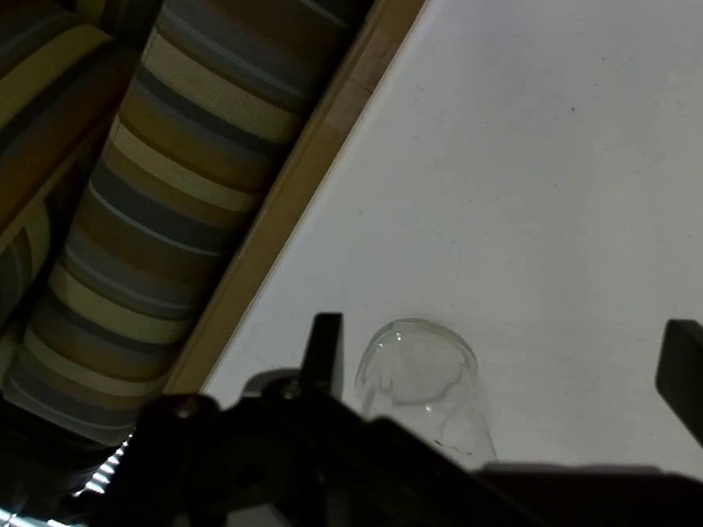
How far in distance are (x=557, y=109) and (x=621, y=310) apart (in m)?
0.156

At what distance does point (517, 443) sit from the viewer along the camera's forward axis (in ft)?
1.539

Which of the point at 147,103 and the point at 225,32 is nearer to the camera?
the point at 225,32

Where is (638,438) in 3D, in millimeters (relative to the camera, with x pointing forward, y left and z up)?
(457, -232, -142)

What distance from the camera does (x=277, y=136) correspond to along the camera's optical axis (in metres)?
0.441

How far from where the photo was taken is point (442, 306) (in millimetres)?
421

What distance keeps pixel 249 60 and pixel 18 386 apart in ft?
1.169

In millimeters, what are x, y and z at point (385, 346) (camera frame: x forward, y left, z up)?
(395, -23, -56)

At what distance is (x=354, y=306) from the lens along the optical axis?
42.7cm

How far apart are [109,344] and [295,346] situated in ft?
0.559

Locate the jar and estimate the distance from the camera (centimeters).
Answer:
(417, 371), 36.6 centimeters

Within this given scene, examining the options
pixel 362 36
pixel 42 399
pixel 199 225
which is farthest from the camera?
pixel 42 399

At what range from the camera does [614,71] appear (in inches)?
13.62

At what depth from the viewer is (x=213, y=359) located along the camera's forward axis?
47.1 cm

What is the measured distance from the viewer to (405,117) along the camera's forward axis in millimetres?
368

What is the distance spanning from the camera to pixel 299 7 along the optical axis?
401 millimetres

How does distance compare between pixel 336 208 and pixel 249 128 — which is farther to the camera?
pixel 249 128

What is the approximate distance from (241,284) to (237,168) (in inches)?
3.41
